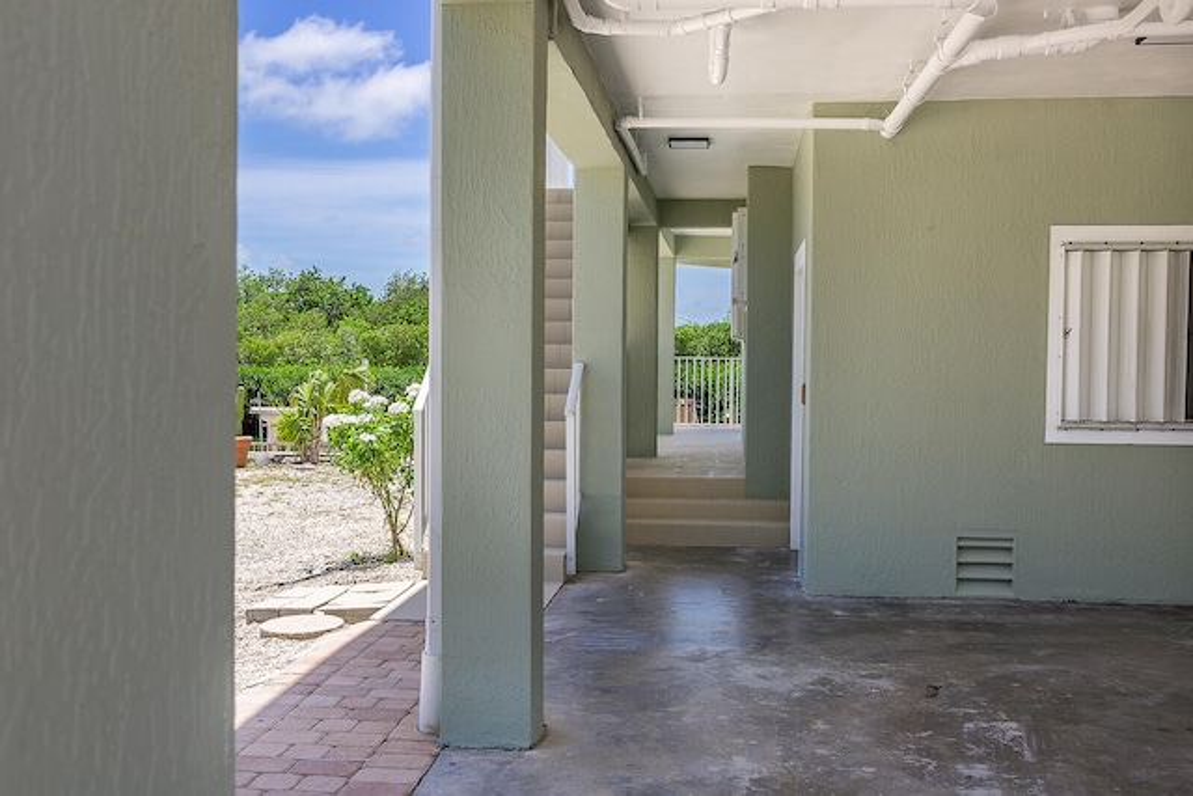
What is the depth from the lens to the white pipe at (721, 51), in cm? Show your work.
Edge pixels: (721, 24), (717, 86)
Actual size across the line of sight ≈ 25.3 cm
Size in pixels = √((721 - 717)² + (86 - 24)²) = 62 px
Focal length ≈ 1140 px
Depth = focal length · actual size / size in pixels = 1140 · 25.3 / 62 = 465.2 cm
